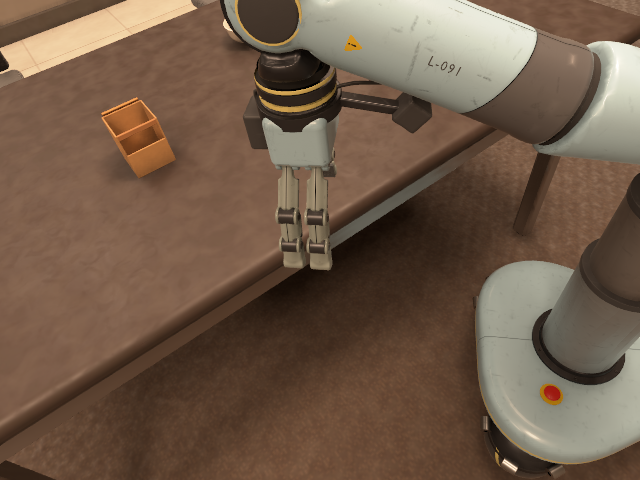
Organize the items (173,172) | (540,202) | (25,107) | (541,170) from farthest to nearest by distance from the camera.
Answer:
(540,202) > (541,170) > (25,107) > (173,172)

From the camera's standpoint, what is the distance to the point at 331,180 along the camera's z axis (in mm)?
808

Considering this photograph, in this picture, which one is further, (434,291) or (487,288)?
(434,291)

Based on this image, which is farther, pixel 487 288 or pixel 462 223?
pixel 462 223

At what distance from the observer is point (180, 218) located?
789 mm

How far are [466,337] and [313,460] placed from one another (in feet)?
1.89

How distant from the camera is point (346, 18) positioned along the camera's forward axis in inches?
10.93

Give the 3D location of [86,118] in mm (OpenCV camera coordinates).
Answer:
(-530, -276, 1024)

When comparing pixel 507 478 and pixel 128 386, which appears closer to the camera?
pixel 507 478

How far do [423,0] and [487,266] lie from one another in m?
1.37

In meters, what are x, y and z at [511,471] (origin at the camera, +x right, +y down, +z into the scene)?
(0.431, 0.521, 1.016)

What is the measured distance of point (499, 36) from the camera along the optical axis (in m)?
0.29

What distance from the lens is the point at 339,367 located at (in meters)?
1.36

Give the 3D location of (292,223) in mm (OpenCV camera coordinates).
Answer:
(-24, -15, 397)

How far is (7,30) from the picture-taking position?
2990mm

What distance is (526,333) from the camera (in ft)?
3.58

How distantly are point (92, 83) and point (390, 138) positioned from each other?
0.77 metres

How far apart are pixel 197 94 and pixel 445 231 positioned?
1003 mm

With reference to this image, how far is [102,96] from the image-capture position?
107.6 cm

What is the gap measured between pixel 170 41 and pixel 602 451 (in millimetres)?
1411

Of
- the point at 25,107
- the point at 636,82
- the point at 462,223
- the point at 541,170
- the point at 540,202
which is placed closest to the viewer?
the point at 636,82

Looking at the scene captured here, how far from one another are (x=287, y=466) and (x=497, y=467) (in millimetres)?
542

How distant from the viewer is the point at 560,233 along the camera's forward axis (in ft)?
5.19
